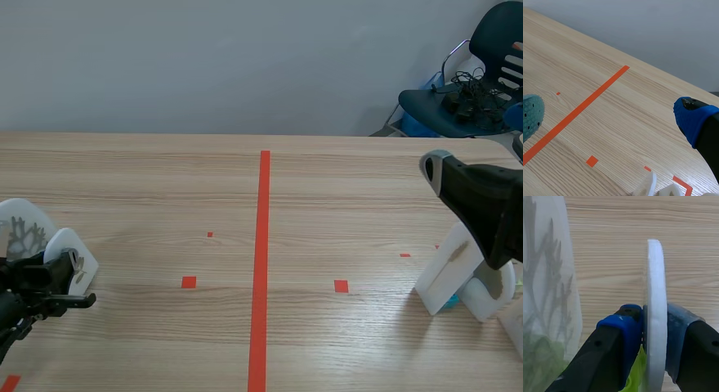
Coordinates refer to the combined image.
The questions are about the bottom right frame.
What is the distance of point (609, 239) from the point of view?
0.782ft

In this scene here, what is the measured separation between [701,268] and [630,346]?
0.12m

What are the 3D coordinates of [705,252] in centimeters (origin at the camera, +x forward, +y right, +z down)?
(23.6, 7.6, -3.7)

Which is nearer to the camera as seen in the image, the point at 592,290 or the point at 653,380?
the point at 653,380

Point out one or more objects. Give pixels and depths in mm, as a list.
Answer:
- edge-on card (655, 334): 110 mm
- thin white leaf card (653, 289): 115 mm

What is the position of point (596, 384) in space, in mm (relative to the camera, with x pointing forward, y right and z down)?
(88, -8, 31)

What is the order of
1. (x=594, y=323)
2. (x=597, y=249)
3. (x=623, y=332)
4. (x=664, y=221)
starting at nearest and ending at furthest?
(x=623, y=332)
(x=594, y=323)
(x=597, y=249)
(x=664, y=221)

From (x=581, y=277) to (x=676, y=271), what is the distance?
0.08 meters

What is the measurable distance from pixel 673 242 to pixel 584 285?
94mm

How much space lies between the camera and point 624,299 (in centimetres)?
19.9

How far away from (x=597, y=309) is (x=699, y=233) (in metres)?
0.13

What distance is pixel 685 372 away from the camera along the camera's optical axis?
0.12 meters

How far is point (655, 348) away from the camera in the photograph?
0.359ft

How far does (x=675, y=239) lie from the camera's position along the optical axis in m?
0.24

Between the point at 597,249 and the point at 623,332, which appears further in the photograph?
the point at 597,249

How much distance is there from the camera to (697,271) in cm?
22.2

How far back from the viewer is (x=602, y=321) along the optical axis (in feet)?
0.41

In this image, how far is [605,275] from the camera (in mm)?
212
